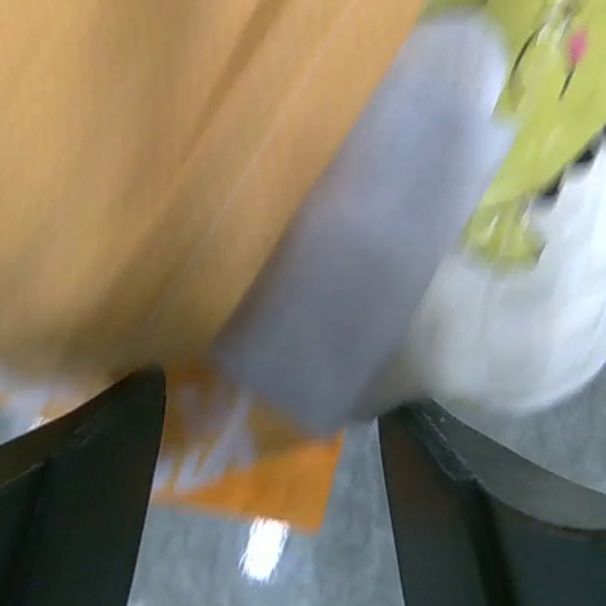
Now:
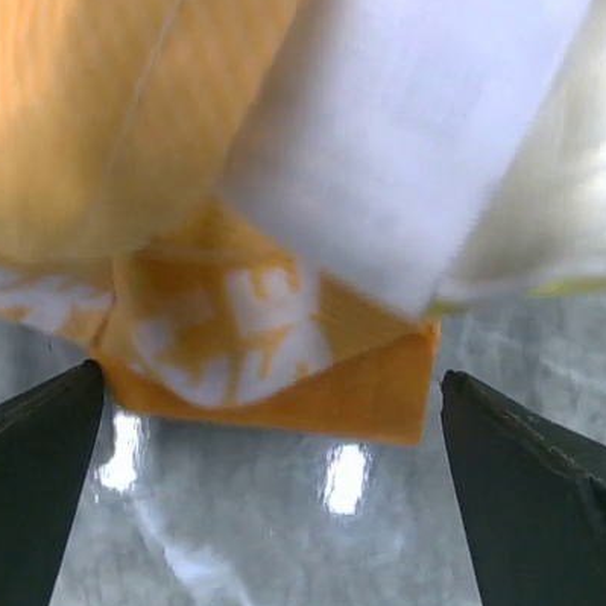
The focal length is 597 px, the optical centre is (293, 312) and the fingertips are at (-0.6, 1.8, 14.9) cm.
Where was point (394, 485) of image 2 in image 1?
[303, 559]
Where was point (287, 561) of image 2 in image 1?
out of view
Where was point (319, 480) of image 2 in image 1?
[241, 551]
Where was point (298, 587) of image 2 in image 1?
out of view
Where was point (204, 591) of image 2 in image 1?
out of view
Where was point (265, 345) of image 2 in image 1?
[203, 446]
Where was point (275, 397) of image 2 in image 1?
[207, 487]
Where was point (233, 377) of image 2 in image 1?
[175, 470]
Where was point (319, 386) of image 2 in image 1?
[243, 480]
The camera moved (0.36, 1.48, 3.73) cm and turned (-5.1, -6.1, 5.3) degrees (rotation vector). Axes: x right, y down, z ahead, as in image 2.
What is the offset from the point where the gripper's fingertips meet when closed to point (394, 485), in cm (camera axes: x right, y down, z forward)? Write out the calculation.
Same point in image 1: (303, 559)
Lens distortion: small, but the shift is too small to rely on once the turn is undone
Depth ≈ 17.0 cm
Right of the camera = (x − centre x) × depth / focal length = (394 − 293) × 17.0 / 597 = 2.9 cm
Down from the camera = (y − centre y) × depth / focal length = (485 − 312) × 17.0 / 597 = 4.9 cm
Offset = (right, down, depth) − fingertips = (2.9, 4.9, 17.0) − (-0.6, 1.8, 14.9) = (3.5, 3.1, 2.1) cm
Is that point where the fingertips would close? no
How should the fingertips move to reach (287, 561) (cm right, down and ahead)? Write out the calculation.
Same point in image 1: out of view, so can't triangulate
Depth ≈ 17.0 cm
Right of the camera = (x − centre x) × depth / focal length = (287 − 293) × 17.0 / 597 = -0.2 cm
Down from the camera = (y − centre y) × depth / focal length = (561 − 312) × 17.0 / 597 = 7.1 cm
Offset = (right, down, depth) − fingertips = (-0.2, 7.1, 17.0) − (-0.6, 1.8, 14.9) = (0.4, 5.3, 2.1) cm
Is that point where the fingertips would close? no
